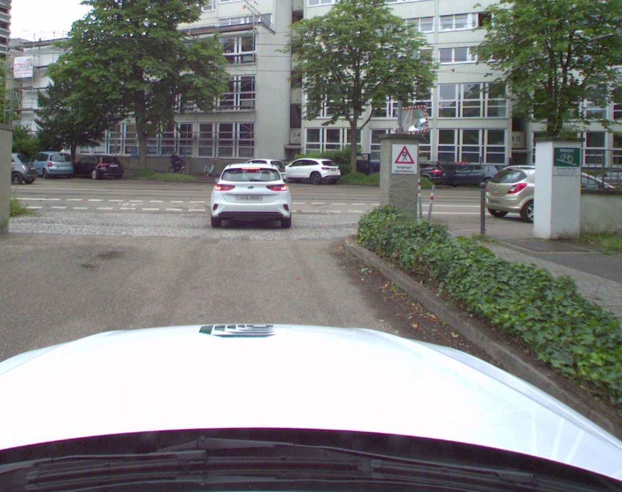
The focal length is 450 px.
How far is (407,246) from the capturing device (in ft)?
19.8

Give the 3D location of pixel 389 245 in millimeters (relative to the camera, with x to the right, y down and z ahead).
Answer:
(979, -43, 6383)

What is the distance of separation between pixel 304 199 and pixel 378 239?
1090 cm

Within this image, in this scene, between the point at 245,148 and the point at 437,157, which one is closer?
the point at 245,148

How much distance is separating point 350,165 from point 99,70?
649 inches

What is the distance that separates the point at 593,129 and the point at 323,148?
2149cm

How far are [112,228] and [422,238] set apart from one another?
6180 millimetres

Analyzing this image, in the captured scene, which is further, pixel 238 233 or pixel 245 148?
pixel 245 148

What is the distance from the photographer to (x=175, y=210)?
43.6 feet

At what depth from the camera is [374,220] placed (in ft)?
25.5

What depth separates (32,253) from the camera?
20.7 feet

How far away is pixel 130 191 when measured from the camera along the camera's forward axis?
17.9 meters

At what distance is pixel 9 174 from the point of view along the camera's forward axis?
740cm

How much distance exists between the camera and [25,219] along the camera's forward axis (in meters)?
10.1

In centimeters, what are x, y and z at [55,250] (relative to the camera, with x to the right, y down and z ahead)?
(-399, 11, 668)

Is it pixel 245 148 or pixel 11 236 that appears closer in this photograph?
pixel 11 236

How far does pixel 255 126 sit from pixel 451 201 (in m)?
19.7

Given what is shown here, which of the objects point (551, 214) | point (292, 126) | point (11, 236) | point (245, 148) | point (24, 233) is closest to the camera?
point (11, 236)

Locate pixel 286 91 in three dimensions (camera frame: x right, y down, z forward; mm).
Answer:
(-2201, -13800, 40073)

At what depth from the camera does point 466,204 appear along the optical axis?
17.5 m

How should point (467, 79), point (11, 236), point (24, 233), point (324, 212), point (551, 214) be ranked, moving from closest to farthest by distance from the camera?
point (11, 236) → point (24, 233) → point (551, 214) → point (324, 212) → point (467, 79)

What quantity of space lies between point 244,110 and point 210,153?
4.52 m

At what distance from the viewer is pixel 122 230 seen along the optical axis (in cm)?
881
